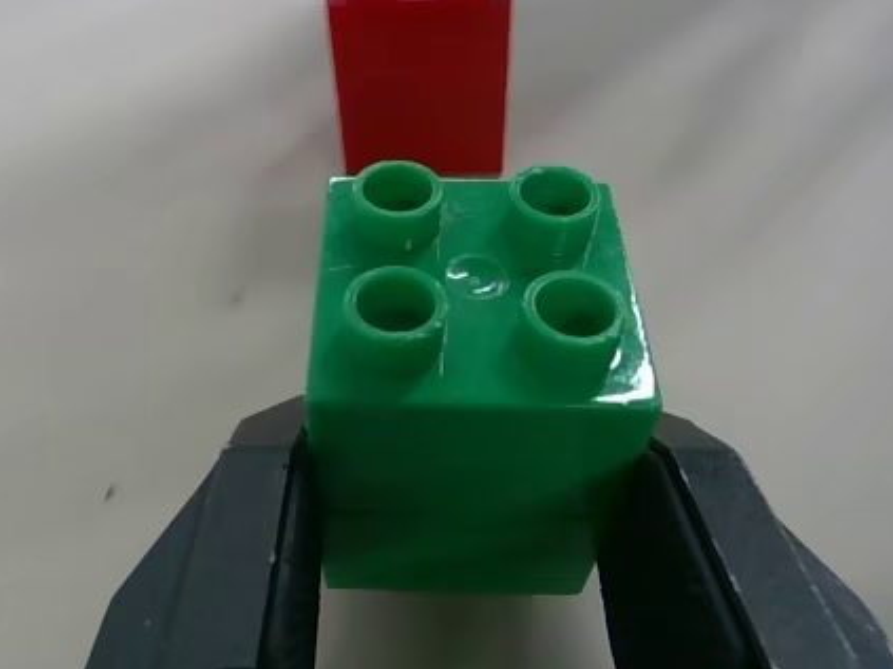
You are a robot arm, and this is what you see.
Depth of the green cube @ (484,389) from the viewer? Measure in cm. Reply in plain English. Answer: The green cube @ (484,389) appears at a camera distance of 7.7 centimetres.
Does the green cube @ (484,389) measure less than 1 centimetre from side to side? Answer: No.
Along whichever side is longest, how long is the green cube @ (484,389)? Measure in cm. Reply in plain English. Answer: A ruler laid along the green cube @ (484,389) would read about 4.7 centimetres.
